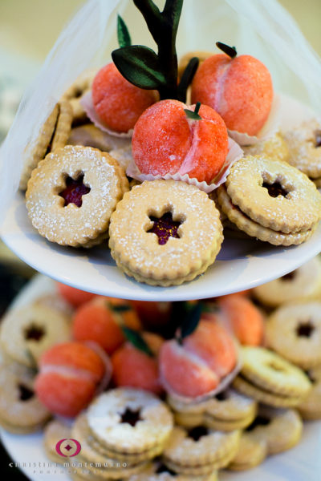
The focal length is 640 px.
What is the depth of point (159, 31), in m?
0.301
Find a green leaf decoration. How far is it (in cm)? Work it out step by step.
Location: (139, 66)
Opposite edges: (117, 49), (164, 86)
Apparent size = sqrt((164 - 117)**2 + (86 - 49)**2) = 60 px
Real size ~ 2.8 cm
Distance = focal length * real size / apparent size = 640 * 2.8 / 60 = 29.9 cm
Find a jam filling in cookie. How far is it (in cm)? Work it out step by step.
Location: (75, 191)
Opposite edges: (65, 206), (83, 174)
Apparent size = sqrt((83 - 65)**2 + (206 - 174)**2) = 37 px
Real size ~ 1.9 cm
Distance = focal length * real size / apparent size = 640 * 1.9 / 37 = 32.9 cm
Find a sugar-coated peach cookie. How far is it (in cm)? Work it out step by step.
Location: (180, 141)
Opposite edges: (133, 135), (227, 148)
Apparent size = sqrt((227 - 133)**2 + (148 - 135)**2) = 95 px
Real size ~ 4.5 cm
Distance = focal length * real size / apparent size = 640 * 4.5 / 95 = 30.3 cm
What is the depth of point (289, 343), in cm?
43.6
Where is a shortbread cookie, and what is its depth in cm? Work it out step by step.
Location: (164, 232)
Opposite edges: (109, 240), (221, 224)
Apparent size = sqrt((221 - 109)**2 + (240 - 224)**2) = 113 px
Real size ~ 5.2 cm
Distance = focal length * real size / apparent size = 640 * 5.2 / 113 = 29.5 cm
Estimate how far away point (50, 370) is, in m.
0.402
